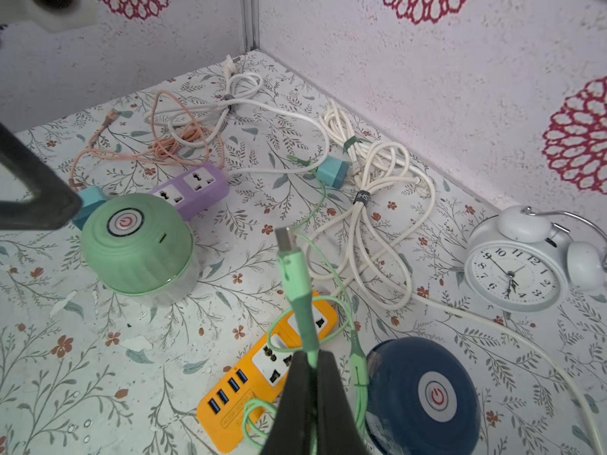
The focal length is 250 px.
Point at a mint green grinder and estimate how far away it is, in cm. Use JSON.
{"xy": [137, 248], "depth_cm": 22.0}
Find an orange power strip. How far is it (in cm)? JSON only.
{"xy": [257, 376], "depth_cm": 25.2}
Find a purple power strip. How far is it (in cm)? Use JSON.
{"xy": [198, 187], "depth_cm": 36.4}
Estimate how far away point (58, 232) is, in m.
0.331
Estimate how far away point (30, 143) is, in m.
0.400
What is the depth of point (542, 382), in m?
0.317
